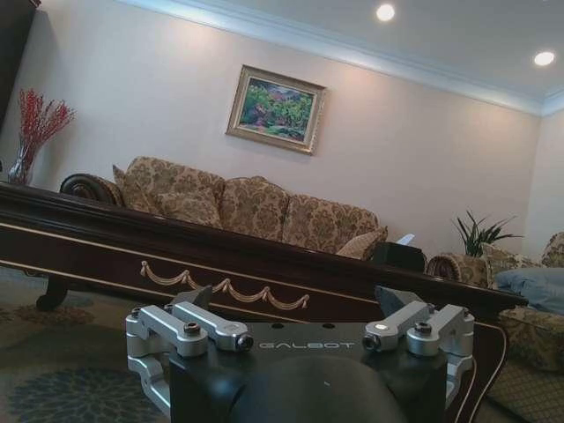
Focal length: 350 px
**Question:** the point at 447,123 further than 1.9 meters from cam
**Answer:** Yep

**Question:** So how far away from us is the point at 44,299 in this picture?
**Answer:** 1.54 meters

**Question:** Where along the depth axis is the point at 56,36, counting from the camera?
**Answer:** 3.02 meters

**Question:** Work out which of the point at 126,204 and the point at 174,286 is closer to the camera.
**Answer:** The point at 174,286

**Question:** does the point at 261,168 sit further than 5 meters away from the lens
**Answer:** Nope

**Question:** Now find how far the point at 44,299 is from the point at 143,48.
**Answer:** 2.47 meters

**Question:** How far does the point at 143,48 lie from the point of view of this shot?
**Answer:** 3.12 meters

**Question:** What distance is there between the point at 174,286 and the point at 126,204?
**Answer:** 1.42 meters

